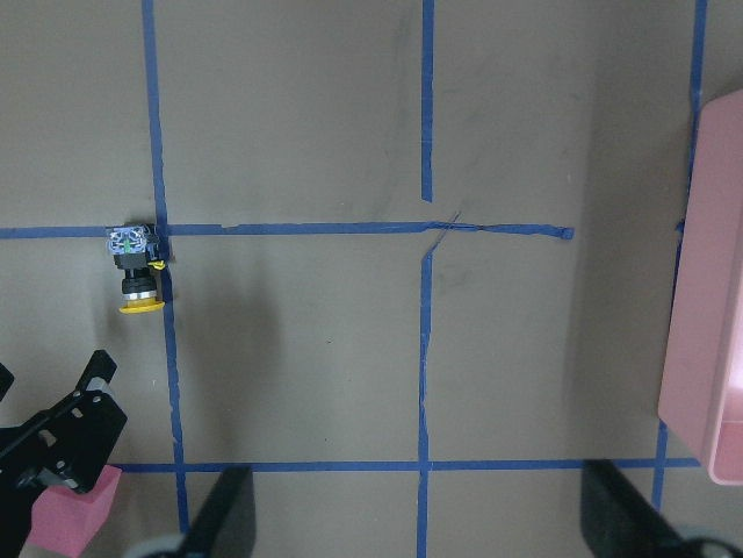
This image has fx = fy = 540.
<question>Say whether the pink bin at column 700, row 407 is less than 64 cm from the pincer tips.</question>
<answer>Yes</answer>
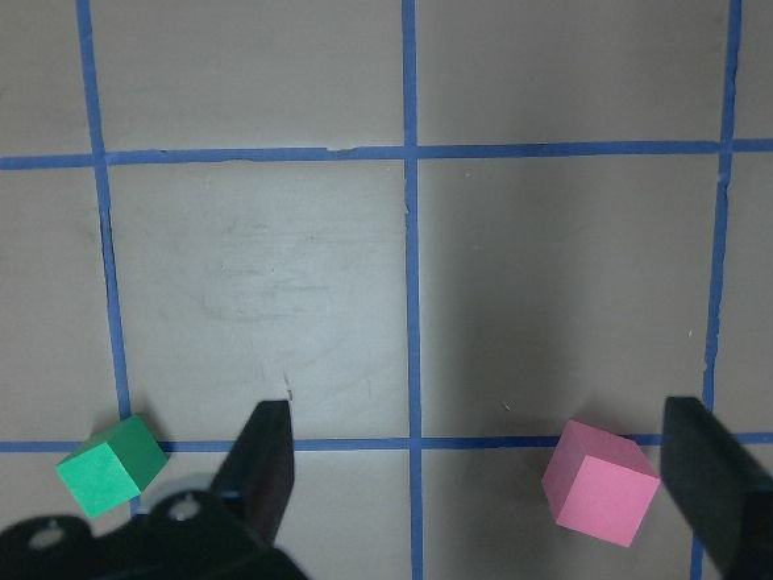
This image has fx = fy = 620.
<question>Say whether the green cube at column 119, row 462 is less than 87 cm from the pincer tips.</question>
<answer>Yes</answer>
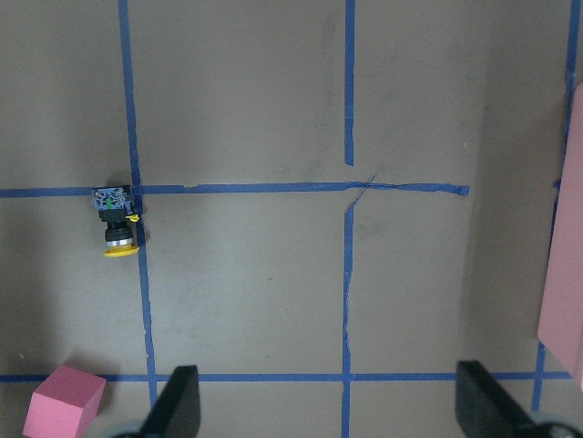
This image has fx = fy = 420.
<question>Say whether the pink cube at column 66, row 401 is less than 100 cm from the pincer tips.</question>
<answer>Yes</answer>
